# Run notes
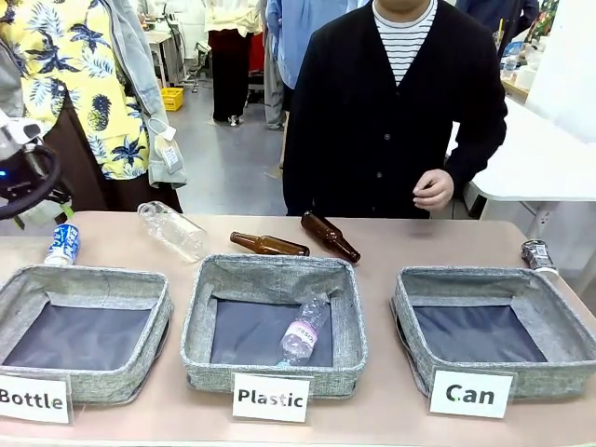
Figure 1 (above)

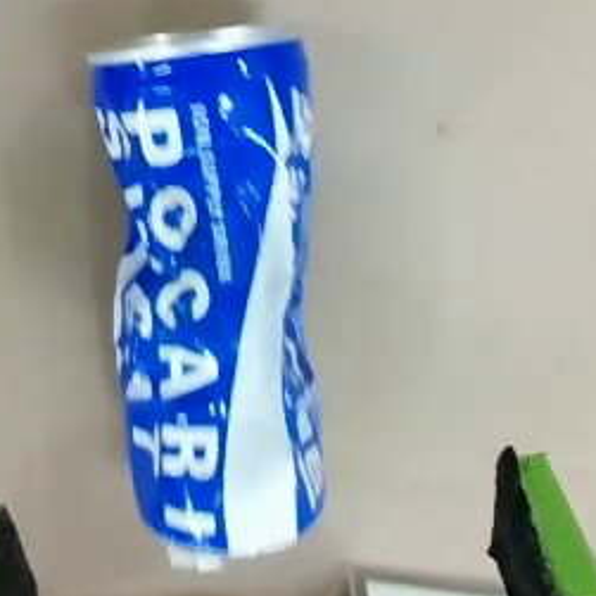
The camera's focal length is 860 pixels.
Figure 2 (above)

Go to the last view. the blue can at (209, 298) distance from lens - 197 mm
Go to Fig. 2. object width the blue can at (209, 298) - 47 mm
